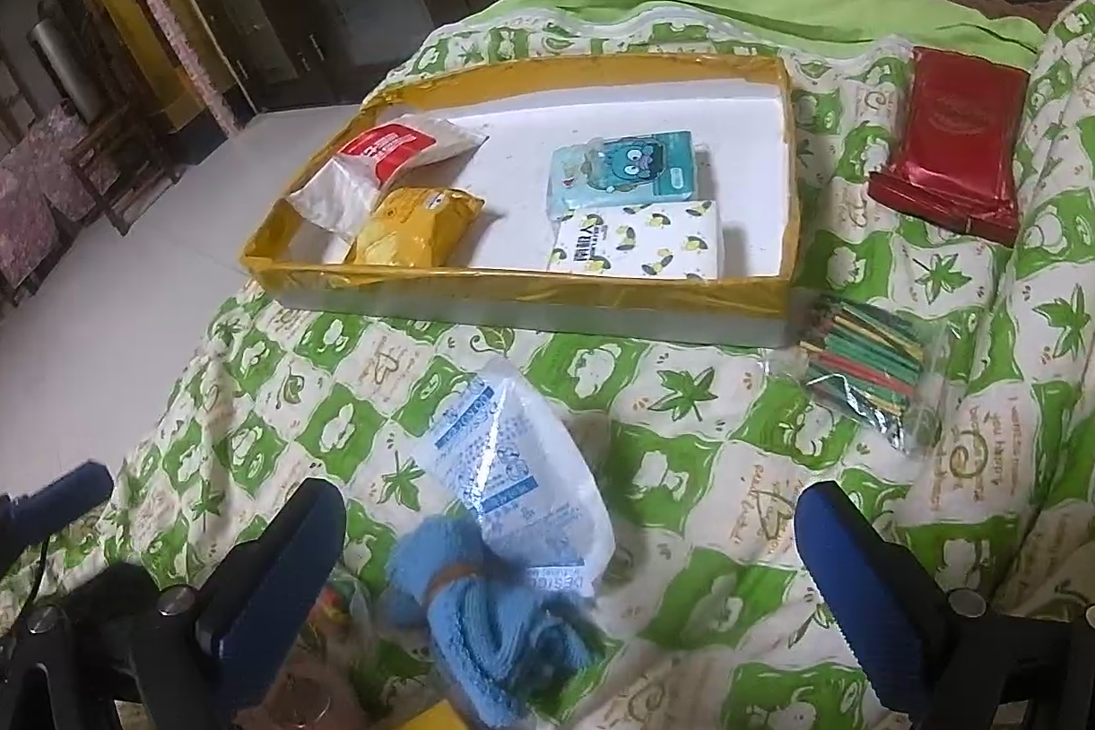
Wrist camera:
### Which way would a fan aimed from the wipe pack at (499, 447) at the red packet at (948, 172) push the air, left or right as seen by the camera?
right

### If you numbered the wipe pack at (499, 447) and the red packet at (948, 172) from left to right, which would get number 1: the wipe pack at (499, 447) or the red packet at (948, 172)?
the wipe pack

